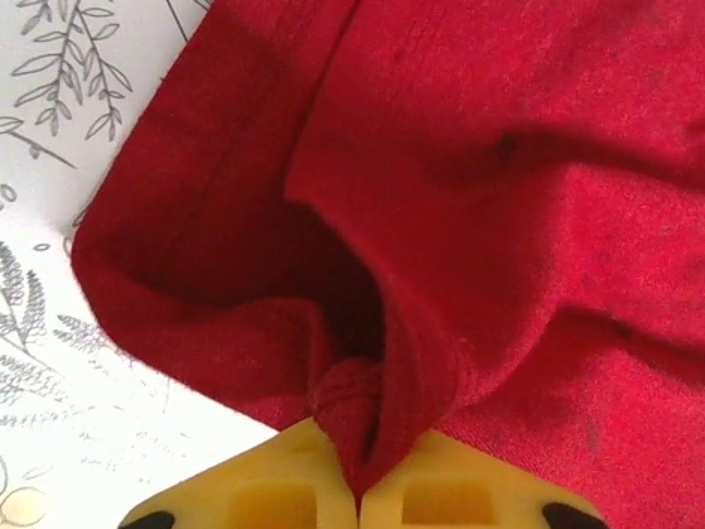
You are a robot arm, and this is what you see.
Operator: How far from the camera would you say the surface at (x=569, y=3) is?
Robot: It's roughly 0.175 m from the lens.
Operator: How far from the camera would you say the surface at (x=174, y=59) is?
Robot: It's roughly 0.135 m from the lens.
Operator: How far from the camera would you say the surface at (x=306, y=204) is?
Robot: It's roughly 0.153 m from the lens.
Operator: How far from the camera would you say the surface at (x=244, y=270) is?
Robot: It's roughly 0.151 m from the lens.
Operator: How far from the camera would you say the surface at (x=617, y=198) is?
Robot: It's roughly 0.190 m from the lens.
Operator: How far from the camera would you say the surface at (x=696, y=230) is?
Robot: It's roughly 0.207 m from the lens.
